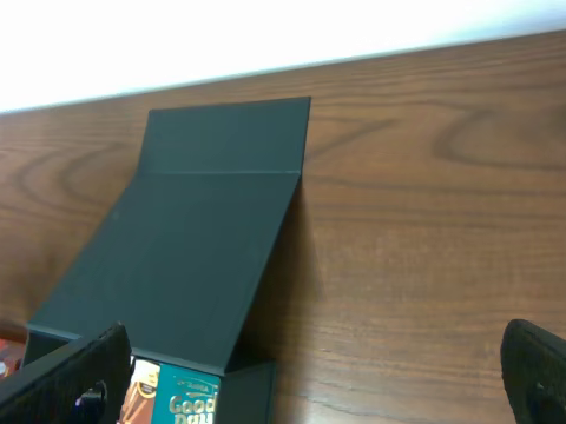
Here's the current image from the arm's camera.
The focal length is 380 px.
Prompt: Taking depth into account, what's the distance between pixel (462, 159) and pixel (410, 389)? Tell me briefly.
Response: About 7.1 inches, straight-line.

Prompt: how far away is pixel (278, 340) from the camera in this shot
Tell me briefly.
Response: The depth is 12.8 inches.

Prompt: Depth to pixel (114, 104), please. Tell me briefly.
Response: 19.1 inches from the camera.

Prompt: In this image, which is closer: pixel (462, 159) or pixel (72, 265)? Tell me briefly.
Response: Pixel (462, 159) is closer.

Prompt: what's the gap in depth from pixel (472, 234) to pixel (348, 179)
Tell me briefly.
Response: Depth difference is 2.1 inches.

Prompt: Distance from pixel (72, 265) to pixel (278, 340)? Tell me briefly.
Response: 8.1 inches or so.

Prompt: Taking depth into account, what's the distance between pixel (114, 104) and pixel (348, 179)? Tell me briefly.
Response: approx 12.7 inches

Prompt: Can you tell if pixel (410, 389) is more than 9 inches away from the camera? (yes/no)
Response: yes

